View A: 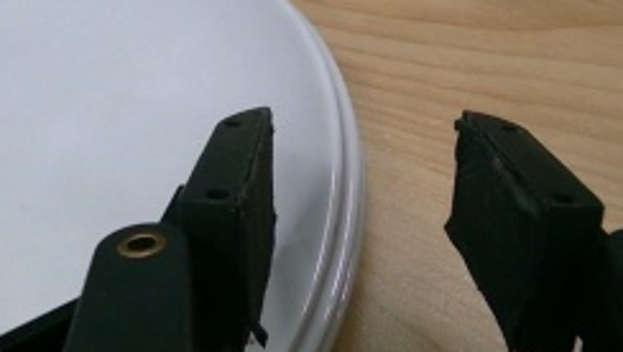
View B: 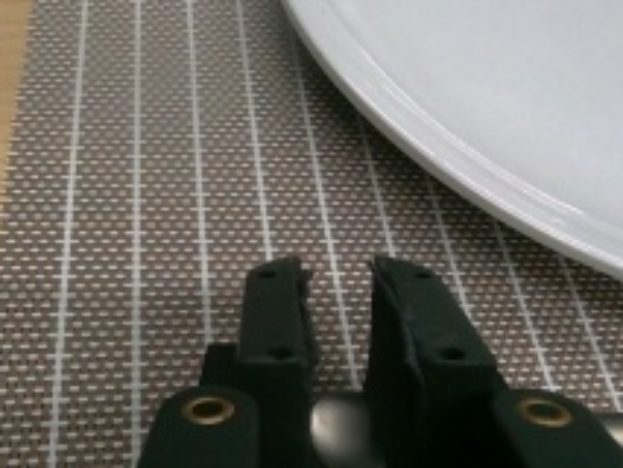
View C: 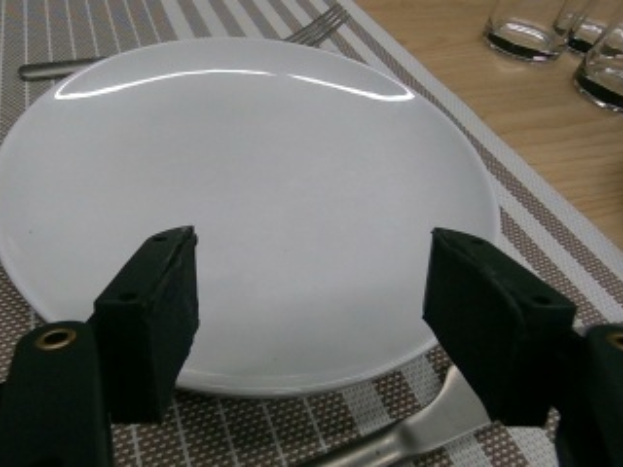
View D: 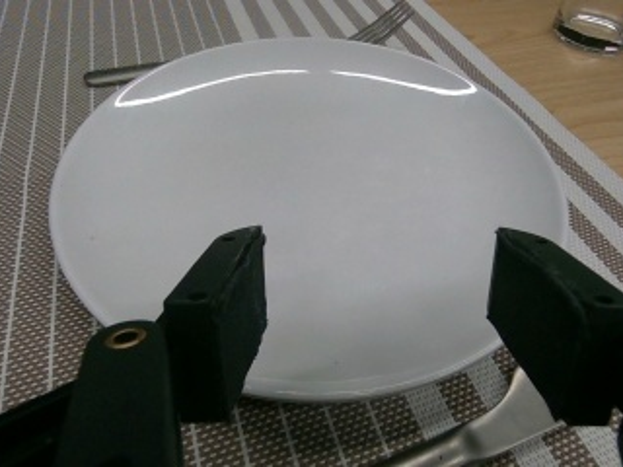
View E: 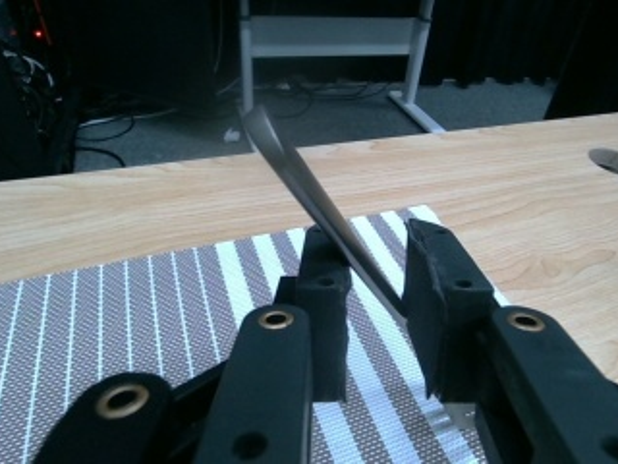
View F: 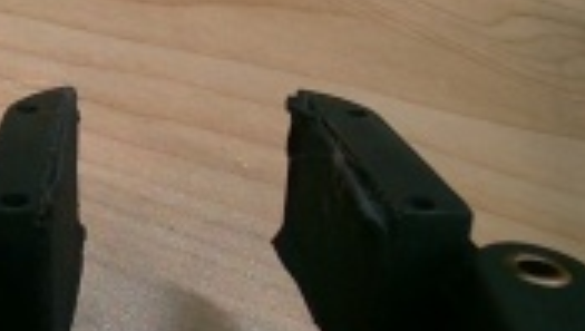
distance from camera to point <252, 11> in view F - 16.6 cm
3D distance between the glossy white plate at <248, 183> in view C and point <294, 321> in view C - 6.8 cm
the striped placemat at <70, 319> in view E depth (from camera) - 21.5 cm
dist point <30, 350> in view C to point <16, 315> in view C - 9.4 cm
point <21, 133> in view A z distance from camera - 16.9 cm
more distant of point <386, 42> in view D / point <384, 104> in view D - Point <386, 42> in view D
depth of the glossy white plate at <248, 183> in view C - 18.3 cm
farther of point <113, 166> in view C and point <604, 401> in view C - Point <113, 166> in view C
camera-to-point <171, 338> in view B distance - 11.1 cm
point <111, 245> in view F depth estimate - 12.1 cm
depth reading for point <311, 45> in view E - 164.8 cm
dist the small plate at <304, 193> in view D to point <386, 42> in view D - 15.9 cm
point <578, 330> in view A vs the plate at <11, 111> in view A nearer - Point <578, 330> in view A
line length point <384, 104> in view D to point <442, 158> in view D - 4.7 cm
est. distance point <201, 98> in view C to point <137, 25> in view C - 10.2 cm
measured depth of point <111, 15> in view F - 15.0 cm
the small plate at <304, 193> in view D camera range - 18.0 cm
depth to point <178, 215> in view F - 12.9 cm
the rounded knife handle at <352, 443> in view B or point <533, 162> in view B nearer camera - The rounded knife handle at <352, 443> in view B
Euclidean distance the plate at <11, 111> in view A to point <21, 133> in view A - 1.1 cm
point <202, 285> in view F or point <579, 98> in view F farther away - Point <579, 98> in view F
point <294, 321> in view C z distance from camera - 14.4 cm
